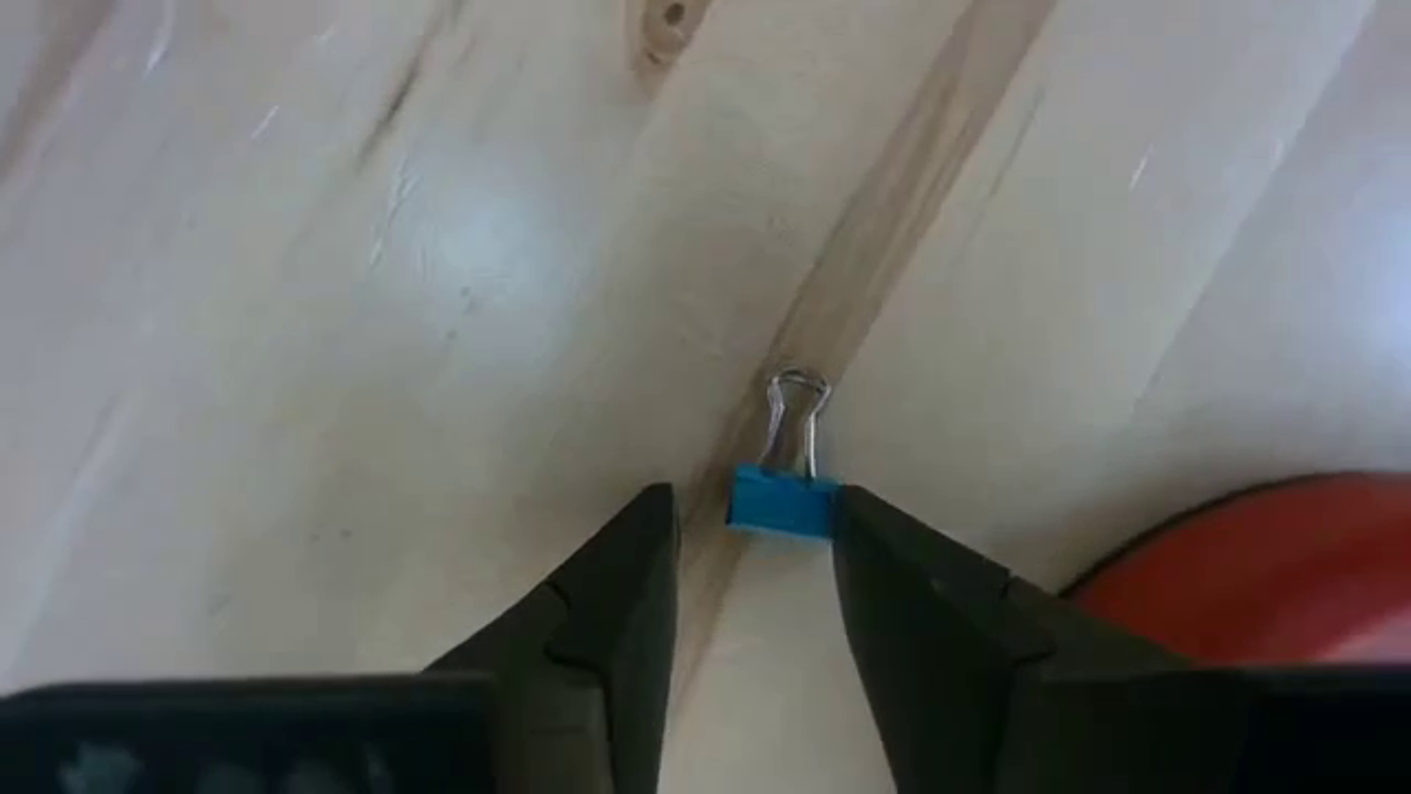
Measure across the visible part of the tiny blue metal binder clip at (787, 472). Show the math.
True size ≈ 2.4 cm
Edges: (777, 533), (804, 372)
Size in the image = sqrt((804 - 777)^2 + (533 - 372)^2) = 163 px
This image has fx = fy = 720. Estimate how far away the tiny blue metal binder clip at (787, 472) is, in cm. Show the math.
Depth = focal length * true size / size in the image = 720 * 2.4 / 163 = 10.6 cm
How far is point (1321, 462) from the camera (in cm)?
11.7
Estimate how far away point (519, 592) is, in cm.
10.8
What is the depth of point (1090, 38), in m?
0.11
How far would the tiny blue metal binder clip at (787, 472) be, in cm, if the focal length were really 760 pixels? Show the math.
Depth = focal length * true size / size in the image = 760 * 2.4 / 163 = 11.2 cm
